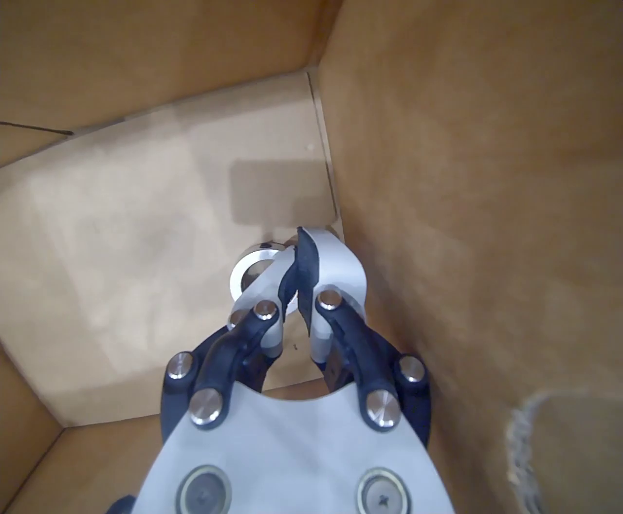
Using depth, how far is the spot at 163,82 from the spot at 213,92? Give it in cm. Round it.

3

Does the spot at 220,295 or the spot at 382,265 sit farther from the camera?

spot at 220,295

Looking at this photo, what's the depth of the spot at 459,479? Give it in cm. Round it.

7

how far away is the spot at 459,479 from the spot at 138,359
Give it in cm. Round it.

21

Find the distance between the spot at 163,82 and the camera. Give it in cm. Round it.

10

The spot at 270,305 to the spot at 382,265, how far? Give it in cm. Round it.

5

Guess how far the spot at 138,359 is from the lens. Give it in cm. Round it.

18

